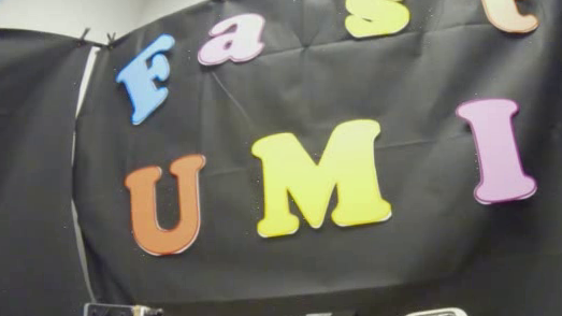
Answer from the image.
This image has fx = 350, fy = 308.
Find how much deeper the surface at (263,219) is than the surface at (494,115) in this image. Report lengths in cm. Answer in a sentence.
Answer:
The depth gap between the surface at (494,115) and the farther surface at (263,219) is 16.7 centimeters.
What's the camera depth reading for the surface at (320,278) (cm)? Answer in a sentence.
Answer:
The camera is separated from the surface at (320,278) by 83.4 centimeters.
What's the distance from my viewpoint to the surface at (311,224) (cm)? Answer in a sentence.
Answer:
In this image, the depth of the surface at (311,224) is roughly 88.4 centimeters.
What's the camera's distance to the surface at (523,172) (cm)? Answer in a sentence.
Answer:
The surface at (523,172) sits 70.3 centimeters from the camera.
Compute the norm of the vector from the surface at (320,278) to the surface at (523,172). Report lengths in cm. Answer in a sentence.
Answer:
Taking depth into account, the surface at (320,278) and the surface at (523,172) are 61.1 centimeters apart.
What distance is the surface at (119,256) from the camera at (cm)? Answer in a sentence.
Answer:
The surface at (119,256) has a depth from the camera of 108.6 centimeters.
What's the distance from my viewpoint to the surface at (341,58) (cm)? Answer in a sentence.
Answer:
In camera coordinates, the surface at (341,58) has a depth of 99.6 centimeters.
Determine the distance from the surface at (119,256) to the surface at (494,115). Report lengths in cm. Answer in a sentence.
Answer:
The distance separating the surface at (119,256) and the surface at (494,115) is roughly 126.3 centimeters.
